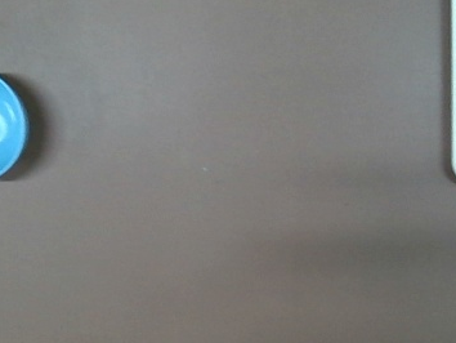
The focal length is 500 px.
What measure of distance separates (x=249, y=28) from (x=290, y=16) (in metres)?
0.052

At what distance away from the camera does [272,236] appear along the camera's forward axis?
64.3 cm

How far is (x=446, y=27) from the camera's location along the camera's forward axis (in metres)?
0.619

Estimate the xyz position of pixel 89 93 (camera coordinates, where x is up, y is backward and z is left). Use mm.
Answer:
(97, -627, 174)

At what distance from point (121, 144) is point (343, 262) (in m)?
0.322

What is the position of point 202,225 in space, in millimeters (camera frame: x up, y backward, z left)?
(-69, -642, 33)

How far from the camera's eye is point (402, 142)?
63.1 centimetres

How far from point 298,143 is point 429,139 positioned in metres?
0.162

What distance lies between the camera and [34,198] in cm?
64.0

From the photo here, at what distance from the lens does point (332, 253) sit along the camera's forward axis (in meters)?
0.644

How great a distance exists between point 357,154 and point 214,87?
197 mm

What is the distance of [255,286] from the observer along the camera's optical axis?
64.9cm

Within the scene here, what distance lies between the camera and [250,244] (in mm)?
644

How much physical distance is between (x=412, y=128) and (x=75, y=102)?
42.2 centimetres

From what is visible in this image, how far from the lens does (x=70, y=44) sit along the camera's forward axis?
622 mm

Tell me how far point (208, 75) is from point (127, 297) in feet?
1.005

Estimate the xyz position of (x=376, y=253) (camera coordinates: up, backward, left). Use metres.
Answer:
(-0.106, -0.644, -0.191)

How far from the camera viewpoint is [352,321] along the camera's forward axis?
652 millimetres
